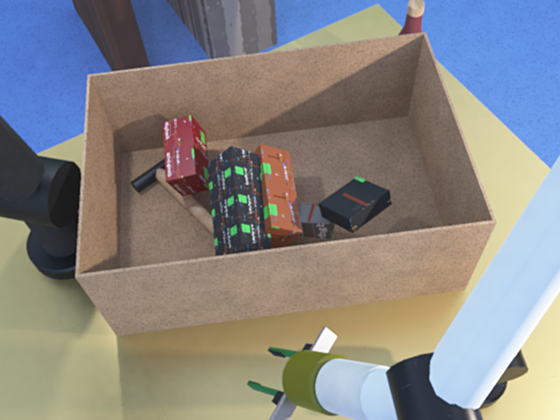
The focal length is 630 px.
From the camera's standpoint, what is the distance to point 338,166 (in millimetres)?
1228

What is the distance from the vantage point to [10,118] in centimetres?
227.1

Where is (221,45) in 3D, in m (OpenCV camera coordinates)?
(-0.212, -0.596, 2.271)

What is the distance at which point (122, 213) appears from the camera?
1191mm

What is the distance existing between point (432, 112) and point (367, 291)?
1.123 ft

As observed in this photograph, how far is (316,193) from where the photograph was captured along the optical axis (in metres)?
1.20

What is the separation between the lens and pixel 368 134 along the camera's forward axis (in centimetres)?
126.9

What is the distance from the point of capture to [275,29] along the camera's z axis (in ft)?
7.71

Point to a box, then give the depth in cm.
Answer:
[355,204], 102.3 cm

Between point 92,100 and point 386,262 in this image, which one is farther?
point 92,100

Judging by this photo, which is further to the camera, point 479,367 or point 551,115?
point 551,115

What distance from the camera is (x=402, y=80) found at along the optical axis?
3.938ft

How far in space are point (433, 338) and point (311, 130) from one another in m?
0.48

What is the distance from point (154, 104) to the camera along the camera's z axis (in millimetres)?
1167

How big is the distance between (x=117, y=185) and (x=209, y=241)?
0.707 ft

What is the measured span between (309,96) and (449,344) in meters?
0.78

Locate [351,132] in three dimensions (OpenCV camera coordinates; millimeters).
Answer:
(145, -157, 1273)

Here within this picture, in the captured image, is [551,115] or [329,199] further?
[551,115]
